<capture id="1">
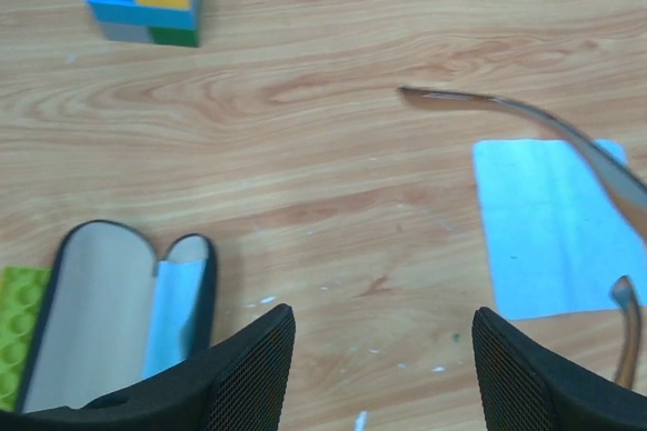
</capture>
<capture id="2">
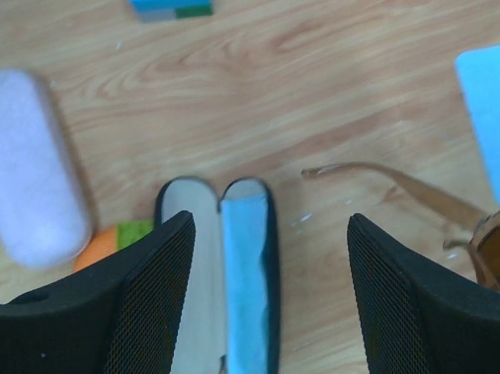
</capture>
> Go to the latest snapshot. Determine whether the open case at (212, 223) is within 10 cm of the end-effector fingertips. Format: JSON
{"value": false}
